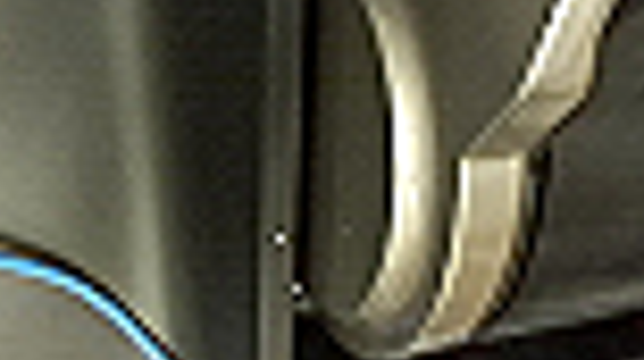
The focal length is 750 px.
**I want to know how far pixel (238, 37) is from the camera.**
About 202 mm from the camera.

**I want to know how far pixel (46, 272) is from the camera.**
About 214 mm from the camera.

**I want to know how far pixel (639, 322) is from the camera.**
About 315 mm from the camera.

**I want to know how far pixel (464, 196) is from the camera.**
About 164 mm from the camera.

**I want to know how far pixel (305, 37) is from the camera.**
About 204 mm from the camera.

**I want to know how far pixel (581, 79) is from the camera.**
About 148 mm from the camera.

